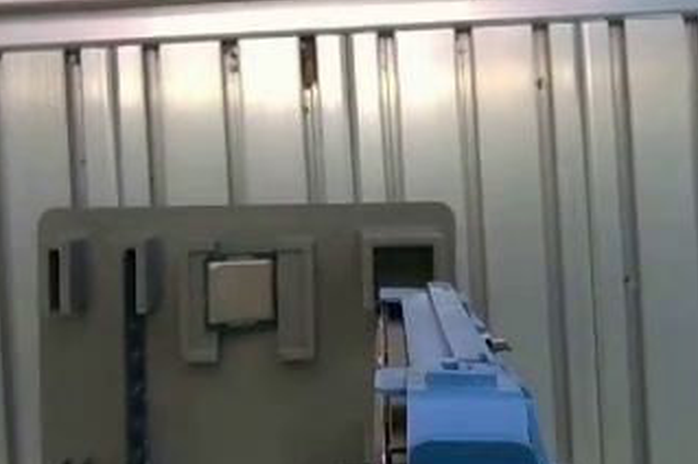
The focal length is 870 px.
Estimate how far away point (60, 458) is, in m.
0.43
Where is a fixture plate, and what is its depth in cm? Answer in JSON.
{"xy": [246, 379], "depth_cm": 43.1}
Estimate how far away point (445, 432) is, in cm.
12.1
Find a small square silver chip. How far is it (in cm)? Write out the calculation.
Location: (241, 292)
Endpoints: (240, 257), (240, 327)
Span in pixels = 327 - 257 = 70 px
Physical span ~ 3.4 cm
Depth = focal length * physical span / span in pixels = 870 * 3.4 / 70 = 42.3 cm
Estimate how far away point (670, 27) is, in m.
0.45
